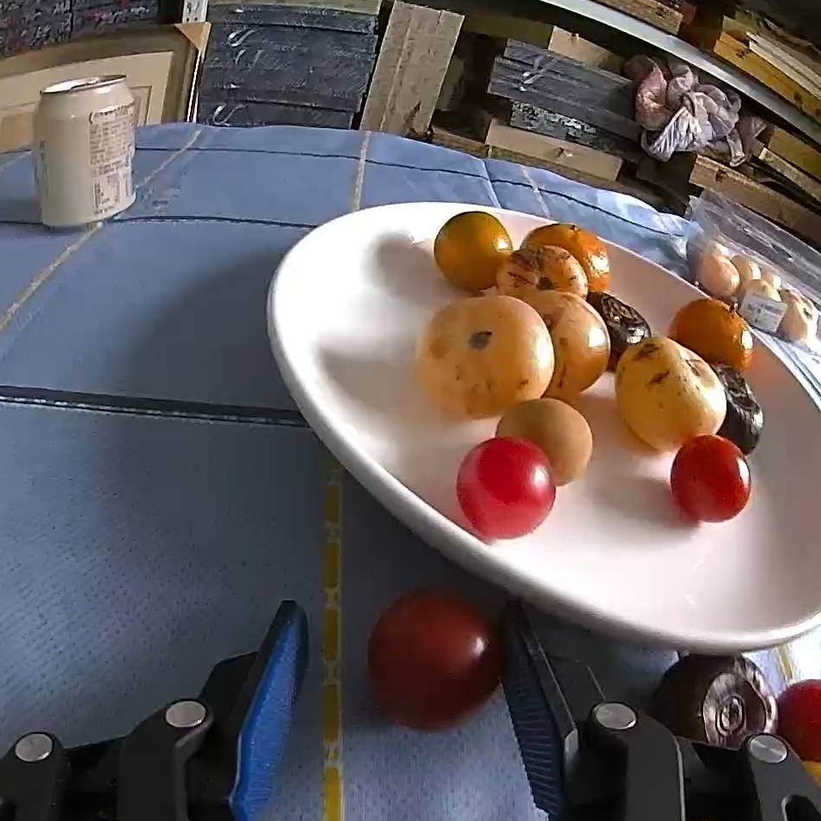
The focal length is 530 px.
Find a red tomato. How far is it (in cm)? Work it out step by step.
Position in the image: (432, 662)
Endpoints: (367, 660), (500, 660)
Apparent size = 500 - 367 = 133 px
True size ≈ 2.8 cm
Depth = focal length * true size / apparent size = 530 * 2.8 / 133 = 11.2 cm
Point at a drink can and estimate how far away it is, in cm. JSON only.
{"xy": [84, 155], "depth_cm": 21.0}
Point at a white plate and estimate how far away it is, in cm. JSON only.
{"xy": [368, 309], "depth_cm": 20.8}
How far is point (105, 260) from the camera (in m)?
0.223
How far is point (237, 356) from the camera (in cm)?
19.1
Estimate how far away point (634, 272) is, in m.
0.267
